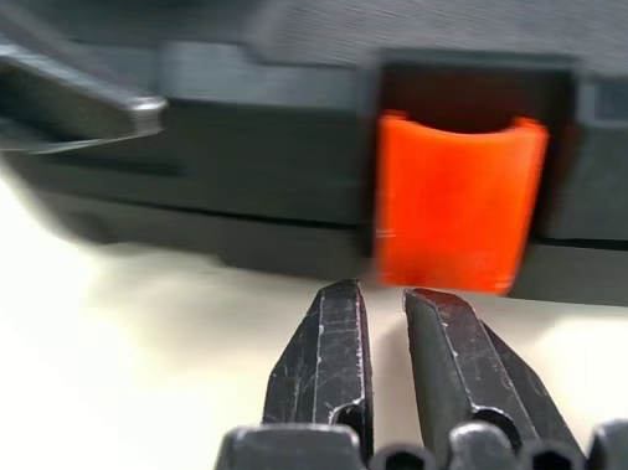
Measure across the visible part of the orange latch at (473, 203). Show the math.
Actual size ≈ 3.0 cm
Opposite edges: (375, 199), (534, 207)
Size in pixels = √((534 - 375)² + (207 - 199)²) = 159 px
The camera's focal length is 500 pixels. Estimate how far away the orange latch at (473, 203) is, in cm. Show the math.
Distance from the camera = focal length × actual size / size in pixels = 500 × 3.0 / 159 = 9.4 cm
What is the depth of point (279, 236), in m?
0.111
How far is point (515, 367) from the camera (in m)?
0.073
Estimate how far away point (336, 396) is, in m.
0.064
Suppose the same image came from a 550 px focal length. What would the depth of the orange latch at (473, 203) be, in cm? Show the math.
Distance from the camera = focal length × actual size / size in pixels = 550 × 3.0 / 159 = 10.4 cm
